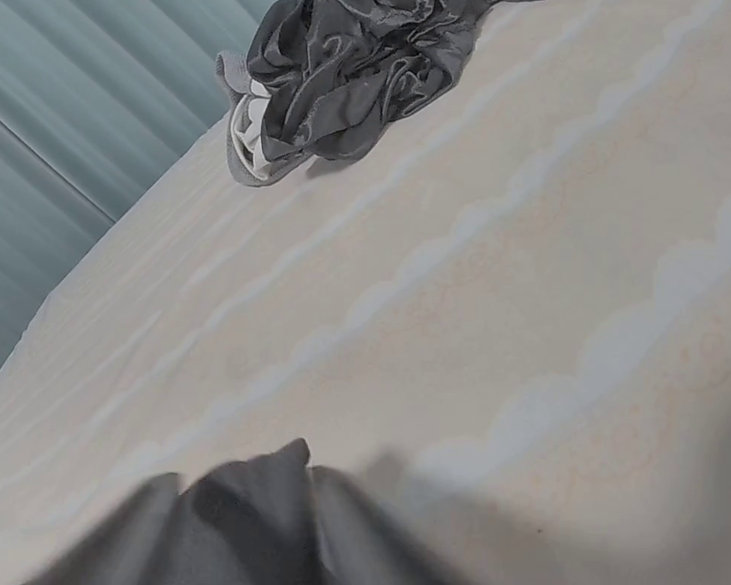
Please compare the spot at pixel (127, 26) and the spot at pixel (435, 222) and say which is nearer to the camera. Tell me briefly.
That's the spot at pixel (435, 222).
need distance the spot at pixel (435, 222) to the spot at pixel (435, 13)
Report lengths in m. Tell me briefly.
About 0.207 m apart.
Calculate the distance from the spot at pixel (567, 163) to the spot at pixel (133, 34). Report lengths in m. Tell me briefly.
My estimate is 1.522 m.
Tell me how far into the scene the spot at pixel (118, 147) sits, measured from the camera. Report lengths in m. Tell me briefly.
Its depth is about 1.253 m.
depth of the spot at pixel (510, 25)
Report lengths in m. Tell me briefly.
0.254 m or so.
Of the spot at pixel (435, 13) and the spot at pixel (567, 163), which sits deeper in the scene? Tell me briefly.
I think the spot at pixel (435, 13).
In this picture, how far from the camera is the spot at pixel (133, 34) in m? Tell me briefly.
About 1.045 m from the camera.
If I drew a straight line from the spot at pixel (127, 26) to the spot at pixel (118, 147), how long would it be in m? Tell me briefly.
About 0.475 m.
